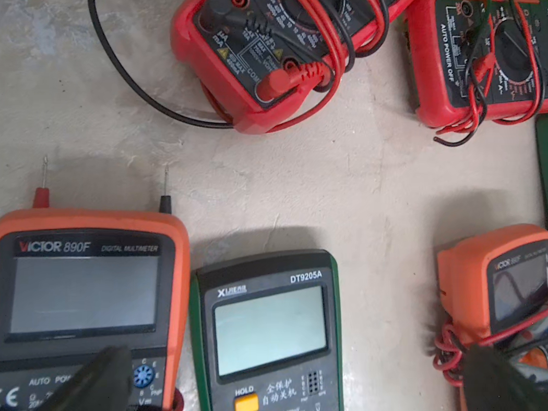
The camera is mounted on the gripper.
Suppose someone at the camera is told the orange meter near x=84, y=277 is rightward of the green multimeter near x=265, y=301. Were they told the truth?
No.

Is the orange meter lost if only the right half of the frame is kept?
Yes.

